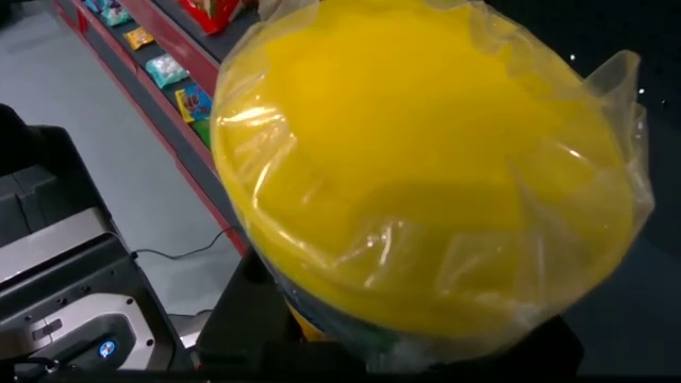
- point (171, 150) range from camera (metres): 1.4
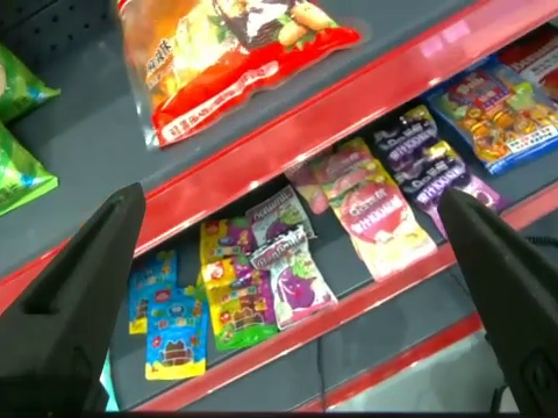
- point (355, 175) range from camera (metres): 0.7
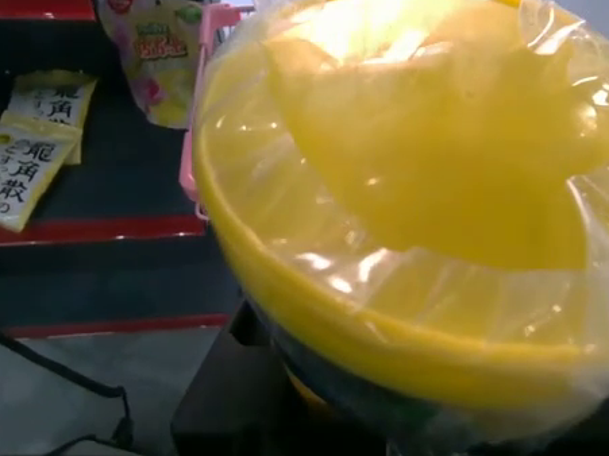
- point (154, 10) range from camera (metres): 0.7
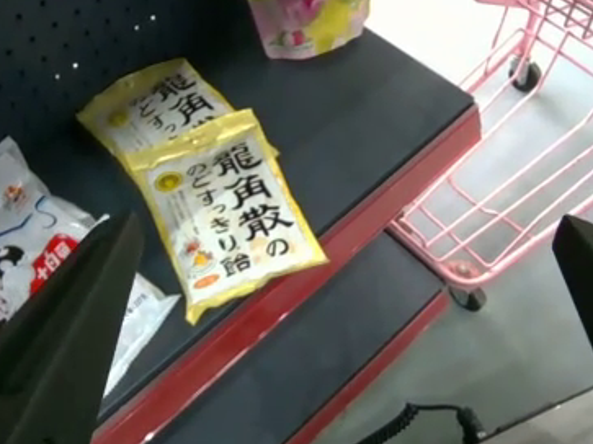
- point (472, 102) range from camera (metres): 0.6
